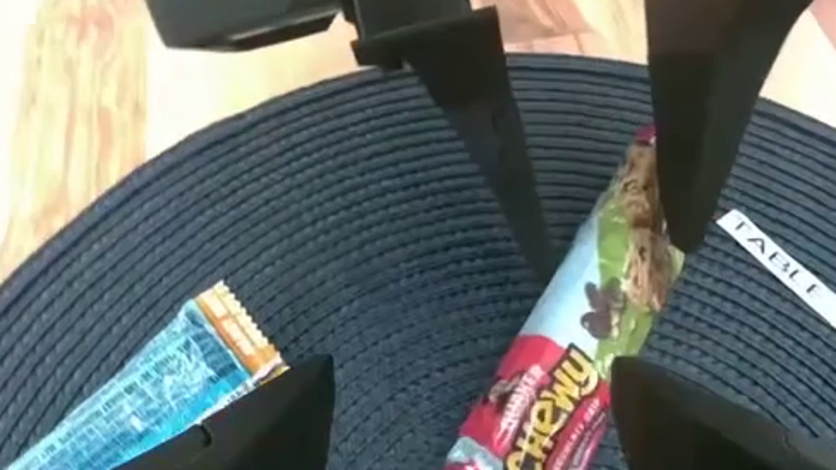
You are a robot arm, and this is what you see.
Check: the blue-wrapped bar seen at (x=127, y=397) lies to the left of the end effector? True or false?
True

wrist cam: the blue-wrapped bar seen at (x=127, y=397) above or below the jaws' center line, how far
Go 3.0 cm down.

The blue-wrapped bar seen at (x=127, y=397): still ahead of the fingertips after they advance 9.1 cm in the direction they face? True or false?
False

